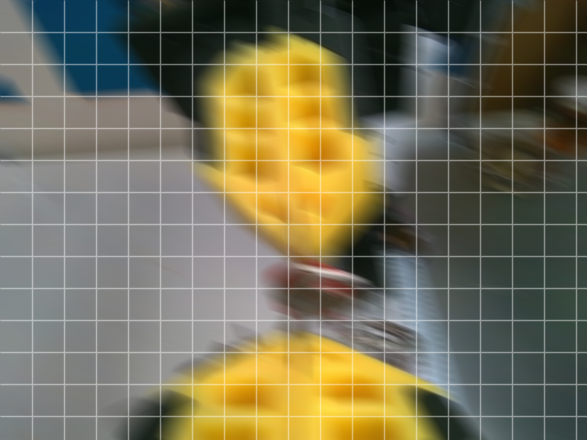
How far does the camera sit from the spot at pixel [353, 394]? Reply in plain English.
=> As far as I can tell, the spot at pixel [353, 394] is 2.9 inches from the camera.
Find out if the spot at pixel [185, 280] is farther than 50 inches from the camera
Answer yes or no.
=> no
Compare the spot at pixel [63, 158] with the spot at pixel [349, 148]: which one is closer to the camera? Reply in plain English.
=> Of the spot at pixel [63, 158] and the spot at pixel [349, 148], the one in front from the camera's view is the spot at pixel [349, 148].
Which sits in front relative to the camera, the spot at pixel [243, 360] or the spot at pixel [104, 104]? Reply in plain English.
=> In the depth comparison of the spot at pixel [243, 360] and the spot at pixel [104, 104], the closer one is the spot at pixel [243, 360].
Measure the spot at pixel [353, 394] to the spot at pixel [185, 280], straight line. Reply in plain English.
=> Taking depth into account, the spot at pixel [353, 394] and the spot at pixel [185, 280] are 21.3 inches apart.
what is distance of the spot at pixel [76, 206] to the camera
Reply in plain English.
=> From where the picture was taken, the spot at pixel [76, 206] is about 27.6 inches away.
